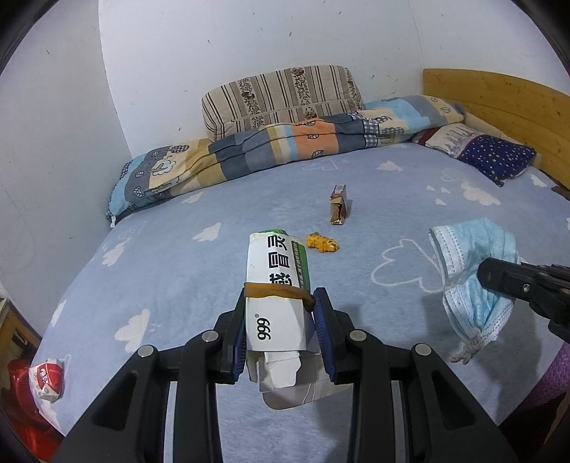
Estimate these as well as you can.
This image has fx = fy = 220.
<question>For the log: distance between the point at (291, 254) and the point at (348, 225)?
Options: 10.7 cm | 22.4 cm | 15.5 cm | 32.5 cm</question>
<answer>32.5 cm</answer>
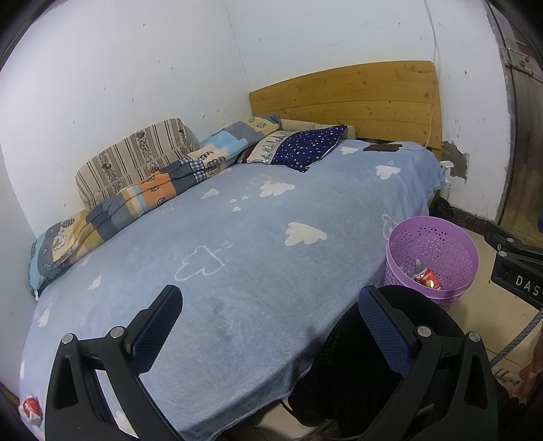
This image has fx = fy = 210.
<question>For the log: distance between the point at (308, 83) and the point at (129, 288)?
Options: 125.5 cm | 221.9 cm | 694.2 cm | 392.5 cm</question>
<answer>125.5 cm</answer>
